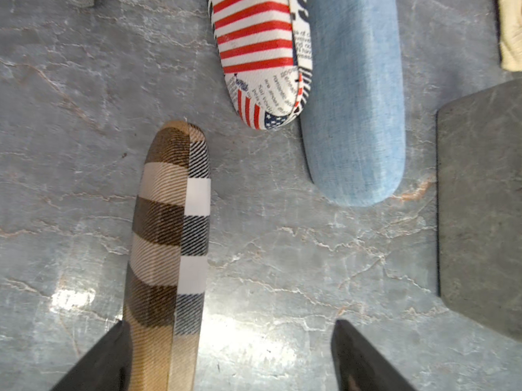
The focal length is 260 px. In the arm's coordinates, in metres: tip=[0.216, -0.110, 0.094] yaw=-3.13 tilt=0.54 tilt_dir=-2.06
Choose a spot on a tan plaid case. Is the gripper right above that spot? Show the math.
Tan plaid case: at (169, 240)
Going straight down, the gripper lands at: (209, 304)
Offset right in the image: about -0.018 m
Offset up in the image: about 0.029 m
Image right, in the arm's axes = (cos(yaw), sin(yaw)) = (cos(-3.13), sin(-3.13)) = (-1.000, -0.012)
Image up, in the arm's axes = (-sin(yaw), cos(yaw)) = (0.012, -1.000)
Move = offset right * image right + offset up * image up = -0.018 * (-1.000, -0.012) + 0.029 * (0.012, -1.000) = (0.018, -0.029) m
Goal = tip + move = (0.216, -0.110) + (0.018, -0.029) = (0.234, -0.139) m
Length of the move = sqrt(0.018^2 + (-0.029)^2) = 0.034 m
Lined up (within 0.02 m)? 0.034 >= 0.02, so no
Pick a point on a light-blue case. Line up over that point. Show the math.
Light-blue case: at (354, 98)
Going straight down, the gripper lands at: (209, 304)
Offset right in the image: about 0.081 m
Offset up in the image: about 0.094 m
Image right, in the arm's axes = (cos(yaw), sin(yaw)) = (cos(-3.13), sin(-3.13)) = (-1.000, -0.012)
Image up, in the arm's axes = (-sin(yaw), cos(yaw)) = (0.012, -1.000)
Move = offset right * image right + offset up * image up = 0.081 * (-1.000, -0.012) + 0.094 * (0.012, -1.000) = (-0.080, -0.095) m
Goal = tip + move = (0.216, -0.110) + (-0.080, -0.095) = (0.136, -0.205) m
Length of the move = sqrt((-0.080)^2 + (-0.095)^2) = 0.124 m
Already lined up (within 0.02 m)? 0.124 >= 0.02, so no
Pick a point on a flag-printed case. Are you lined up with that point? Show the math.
Flag-printed case: at (258, 36)
Going straight down, the gripper lands at: (209, 304)
Offset right in the image: about 0.027 m
Offset up in the image: about 0.120 m
Image right, in the arm's axes = (cos(yaw), sin(yaw)) = (cos(-3.13), sin(-3.13)) = (-1.000, -0.012)
Image up, in the arm's axes = (-sin(yaw), cos(yaw)) = (0.012, -1.000)
Move = offset right * image right + offset up * image up = 0.027 * (-1.000, -0.012) + 0.120 * (0.012, -1.000) = (-0.026, -0.120) m
Goal = tip + move = (0.216, -0.110) + (-0.026, -0.120) = (0.190, -0.230) m
Length of the move = sqrt((-0.026)^2 + (-0.120)^2) = 0.123 m
Lined up (within 0.02 m)? 0.123 >= 0.02, so no
